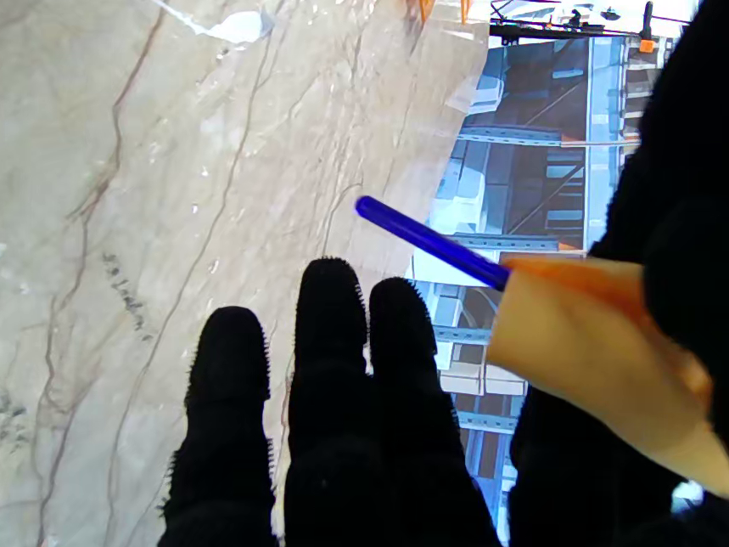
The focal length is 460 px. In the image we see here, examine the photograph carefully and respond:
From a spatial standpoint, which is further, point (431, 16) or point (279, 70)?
point (431, 16)

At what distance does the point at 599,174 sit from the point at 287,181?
20.33 inches

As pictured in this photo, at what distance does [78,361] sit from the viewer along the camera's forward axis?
7.06 inches

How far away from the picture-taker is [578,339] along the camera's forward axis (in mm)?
78

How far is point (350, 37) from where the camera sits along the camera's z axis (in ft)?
1.089

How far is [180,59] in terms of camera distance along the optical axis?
0.197 metres

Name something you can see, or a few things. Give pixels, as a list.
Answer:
- blue glass rod (431,242)

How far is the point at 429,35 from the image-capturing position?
50.7cm

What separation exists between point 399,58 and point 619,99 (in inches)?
19.50

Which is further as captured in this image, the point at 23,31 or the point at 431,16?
the point at 431,16

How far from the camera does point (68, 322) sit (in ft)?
0.565

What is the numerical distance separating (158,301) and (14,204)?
0.070 meters

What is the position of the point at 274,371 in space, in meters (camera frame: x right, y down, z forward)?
(-0.059, 0.066, 0.320)

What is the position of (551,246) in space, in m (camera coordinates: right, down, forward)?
(0.241, -0.034, 0.572)

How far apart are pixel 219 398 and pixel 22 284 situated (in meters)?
0.089

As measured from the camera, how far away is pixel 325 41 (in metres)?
0.300

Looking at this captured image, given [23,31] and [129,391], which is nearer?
[23,31]

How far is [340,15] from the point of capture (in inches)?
12.33
